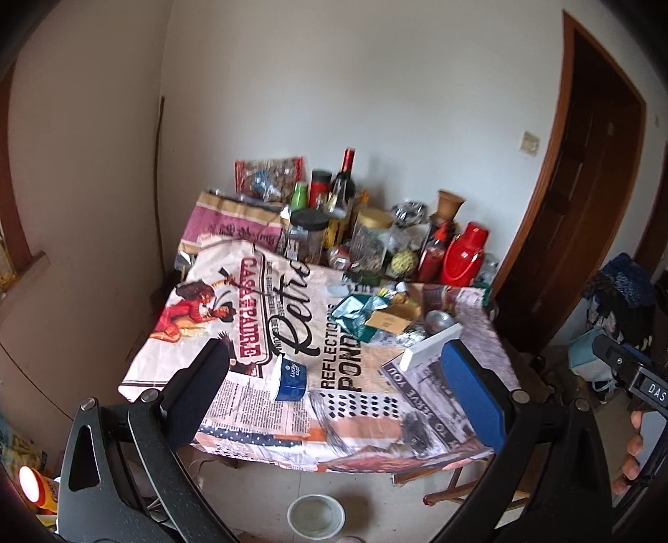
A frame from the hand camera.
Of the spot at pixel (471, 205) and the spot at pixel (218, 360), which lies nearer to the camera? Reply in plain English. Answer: The spot at pixel (218, 360).
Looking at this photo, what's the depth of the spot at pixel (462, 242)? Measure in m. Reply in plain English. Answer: About 0.612 metres from the camera.
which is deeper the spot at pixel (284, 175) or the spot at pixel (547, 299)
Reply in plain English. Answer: The spot at pixel (547, 299), by depth.
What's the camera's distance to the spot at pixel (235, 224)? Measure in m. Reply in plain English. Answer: It's roughly 0.637 metres from the lens.
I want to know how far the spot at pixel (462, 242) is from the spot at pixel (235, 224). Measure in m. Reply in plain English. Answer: Approximately 0.599 metres.
